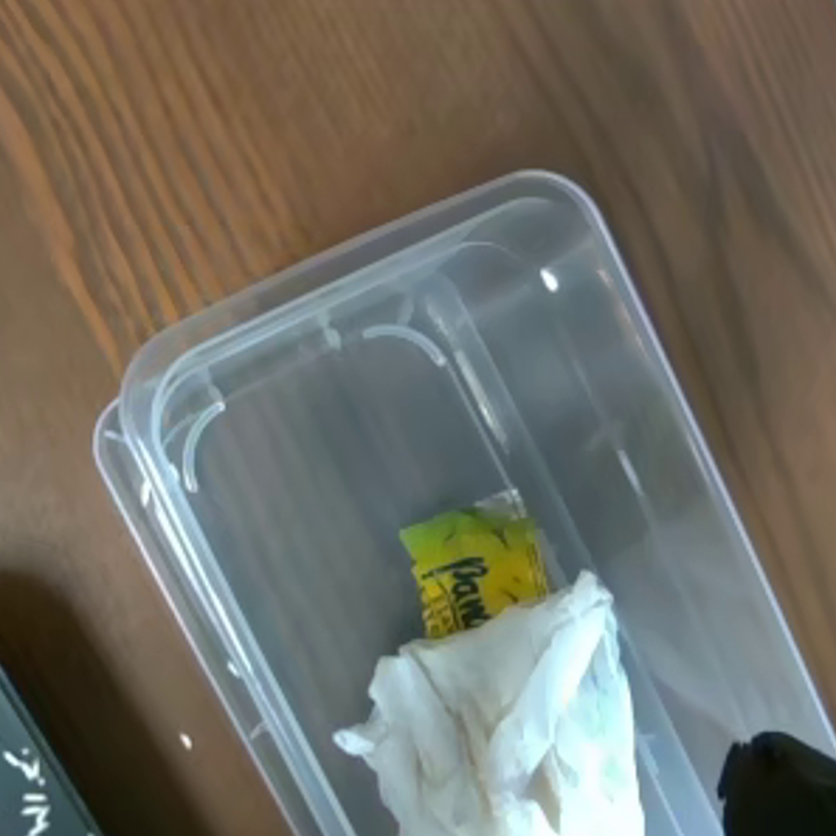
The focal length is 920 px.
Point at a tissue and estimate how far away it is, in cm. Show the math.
Location: (494, 741)
Opposite edges: (401, 834), (630, 742)
Size in pixels = √((630 - 401)² + (834 - 742)²) = 247 px
True size ≈ 8.6 cm
Depth = focal length × true size / size in pixels = 920 × 8.6 / 247 = 32.0 cm
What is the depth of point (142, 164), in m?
0.31
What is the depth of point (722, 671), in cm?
36.7
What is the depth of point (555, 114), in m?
0.36
